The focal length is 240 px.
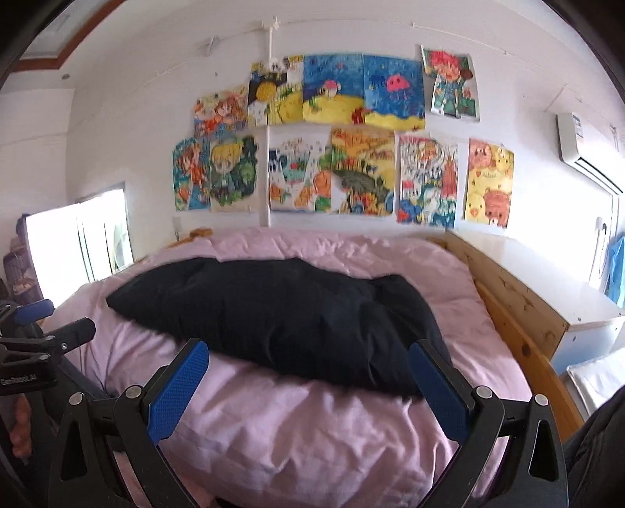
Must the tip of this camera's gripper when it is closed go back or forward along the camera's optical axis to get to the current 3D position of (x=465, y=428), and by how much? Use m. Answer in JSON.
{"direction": "back", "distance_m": 0.077}

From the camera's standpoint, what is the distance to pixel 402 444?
0.174 meters

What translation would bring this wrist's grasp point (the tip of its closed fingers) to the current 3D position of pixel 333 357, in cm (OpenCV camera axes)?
(2.4, 5.0, 9.9)

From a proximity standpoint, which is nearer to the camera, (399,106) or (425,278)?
(425,278)

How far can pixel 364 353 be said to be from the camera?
22.5 centimetres

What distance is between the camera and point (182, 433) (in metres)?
0.193

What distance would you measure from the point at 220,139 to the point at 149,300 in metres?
0.938

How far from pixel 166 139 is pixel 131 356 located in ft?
3.930

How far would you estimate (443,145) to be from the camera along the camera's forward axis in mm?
773

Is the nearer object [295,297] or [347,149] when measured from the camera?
[295,297]

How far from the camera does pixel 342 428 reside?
0.199 m

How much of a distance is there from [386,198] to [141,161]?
1.357 meters

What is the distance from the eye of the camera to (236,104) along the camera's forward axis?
854mm

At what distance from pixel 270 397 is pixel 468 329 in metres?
0.388

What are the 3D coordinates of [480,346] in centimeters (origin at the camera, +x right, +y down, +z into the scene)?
(29.5, 13.0, 31.8)

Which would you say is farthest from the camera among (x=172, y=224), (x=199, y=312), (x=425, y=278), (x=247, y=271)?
(x=172, y=224)

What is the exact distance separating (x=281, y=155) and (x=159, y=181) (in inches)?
28.49

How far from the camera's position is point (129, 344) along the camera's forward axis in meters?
0.285

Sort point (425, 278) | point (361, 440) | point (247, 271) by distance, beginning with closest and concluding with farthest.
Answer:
point (361, 440), point (247, 271), point (425, 278)

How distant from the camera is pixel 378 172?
87.9 cm

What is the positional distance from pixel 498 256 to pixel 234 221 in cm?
106.6

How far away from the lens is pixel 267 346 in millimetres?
248

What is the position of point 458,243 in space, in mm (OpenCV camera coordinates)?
(537, -100, 734)

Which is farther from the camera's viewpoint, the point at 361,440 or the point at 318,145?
the point at 318,145

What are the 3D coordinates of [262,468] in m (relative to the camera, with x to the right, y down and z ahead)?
(-0.046, 0.196, 0.173)

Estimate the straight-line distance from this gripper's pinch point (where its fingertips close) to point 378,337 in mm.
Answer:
138

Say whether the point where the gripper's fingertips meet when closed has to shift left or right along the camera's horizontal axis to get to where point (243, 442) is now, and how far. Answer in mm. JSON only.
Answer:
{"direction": "left", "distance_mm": 67}
